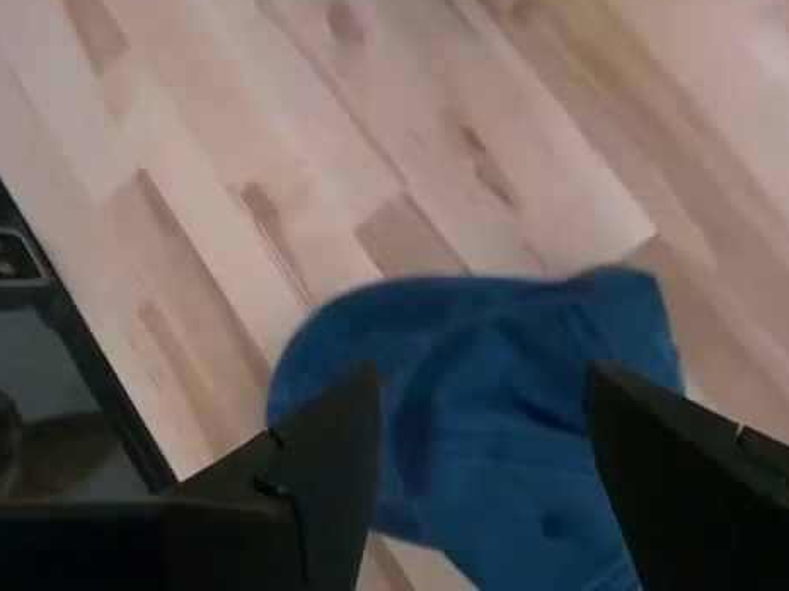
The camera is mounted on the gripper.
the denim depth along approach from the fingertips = 12.9 cm
